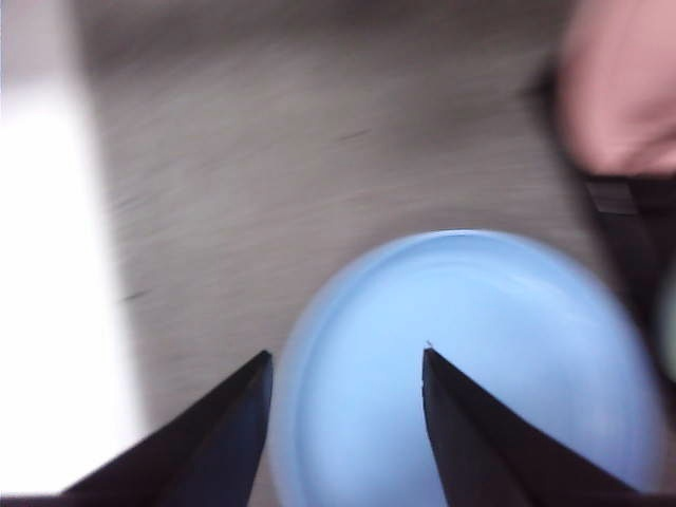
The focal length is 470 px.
<question>Still short of the blue plate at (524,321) after the jaws advance 330 mm straight ahead?</question>
<answer>no</answer>
<question>hand lined up w/ the blue plate to within 50 mm?</question>
<answer>no</answer>
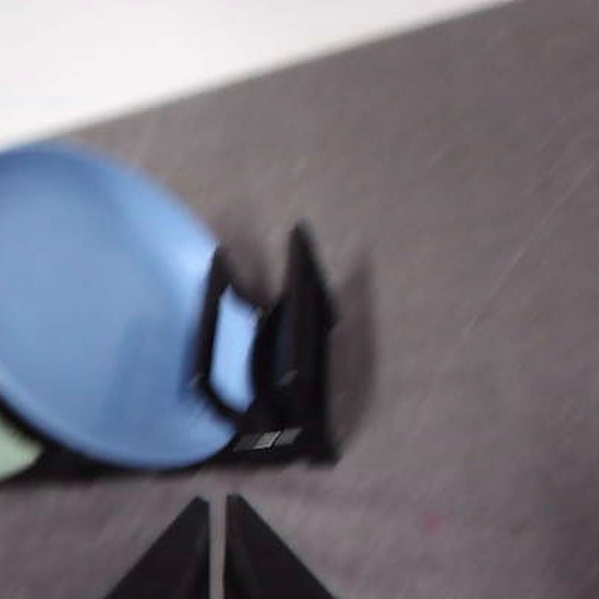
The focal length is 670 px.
<question>Still short of the blue plate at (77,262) after the jaws advance 200 mm straight ahead?</question>
<answer>yes</answer>
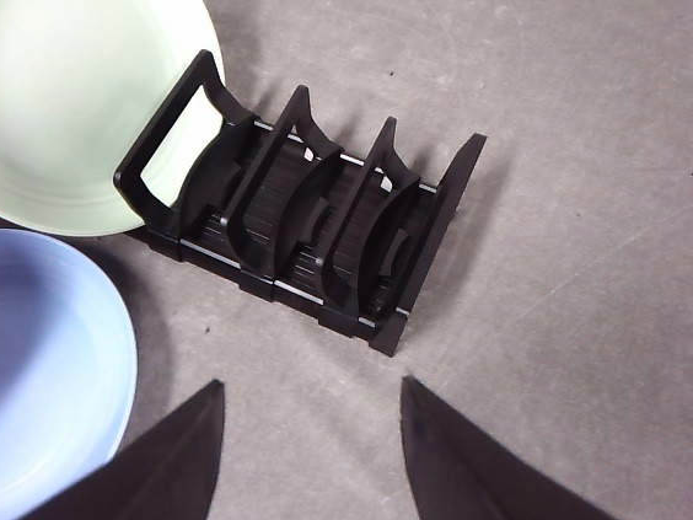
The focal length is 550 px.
<question>Still short of the blue plate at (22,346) after the jaws advance 300 mm straight ahead?</question>
<answer>no</answer>
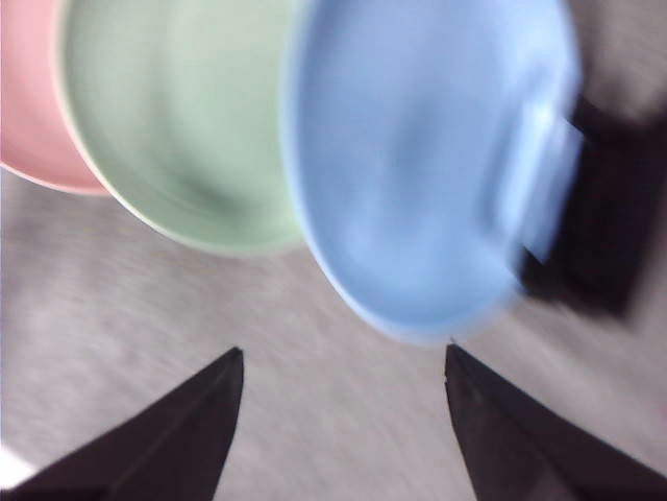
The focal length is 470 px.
<question>Still short of the pale green plate at (168,82) after the jaws advance 120 mm straight ahead?</question>
<answer>yes</answer>
